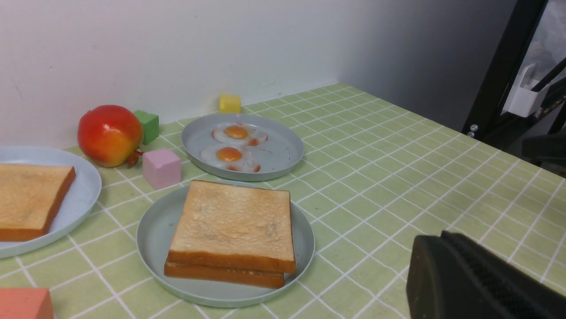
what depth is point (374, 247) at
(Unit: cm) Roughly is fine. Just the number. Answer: 46
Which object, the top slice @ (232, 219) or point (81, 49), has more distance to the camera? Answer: point (81, 49)
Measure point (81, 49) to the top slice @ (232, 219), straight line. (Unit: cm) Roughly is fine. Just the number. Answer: 31
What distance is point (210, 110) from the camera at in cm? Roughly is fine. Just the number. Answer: 71
